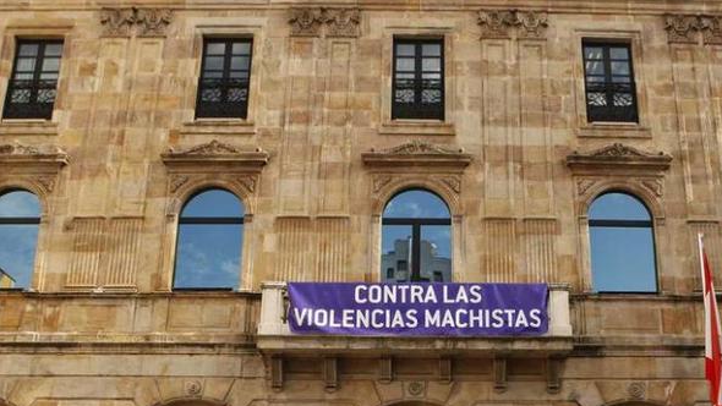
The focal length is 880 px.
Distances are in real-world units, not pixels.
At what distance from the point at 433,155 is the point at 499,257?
2.79 m

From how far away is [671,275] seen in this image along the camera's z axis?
1910cm

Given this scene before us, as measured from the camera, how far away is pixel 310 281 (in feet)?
62.5

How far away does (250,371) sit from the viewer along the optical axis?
18.7m

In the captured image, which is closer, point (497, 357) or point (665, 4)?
point (497, 357)

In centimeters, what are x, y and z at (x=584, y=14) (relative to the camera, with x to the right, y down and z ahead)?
(552, -467, 2176)

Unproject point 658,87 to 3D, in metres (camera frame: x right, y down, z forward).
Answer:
(7.13, -2.78, 20.91)

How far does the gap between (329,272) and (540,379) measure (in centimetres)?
510

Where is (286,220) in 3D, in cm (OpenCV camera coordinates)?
(-165, 40, 1998)

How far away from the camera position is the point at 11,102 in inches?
864

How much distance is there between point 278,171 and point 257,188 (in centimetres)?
62

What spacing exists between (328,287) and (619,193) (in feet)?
23.5

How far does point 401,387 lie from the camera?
723 inches

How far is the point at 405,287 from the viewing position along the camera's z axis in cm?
1828

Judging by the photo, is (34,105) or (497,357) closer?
(497,357)

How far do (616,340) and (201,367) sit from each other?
882 cm

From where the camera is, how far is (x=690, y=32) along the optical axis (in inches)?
842

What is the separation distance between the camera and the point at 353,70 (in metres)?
21.4

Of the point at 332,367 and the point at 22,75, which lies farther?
the point at 22,75

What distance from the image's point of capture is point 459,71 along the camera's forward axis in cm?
2126

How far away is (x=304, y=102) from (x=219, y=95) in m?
2.11
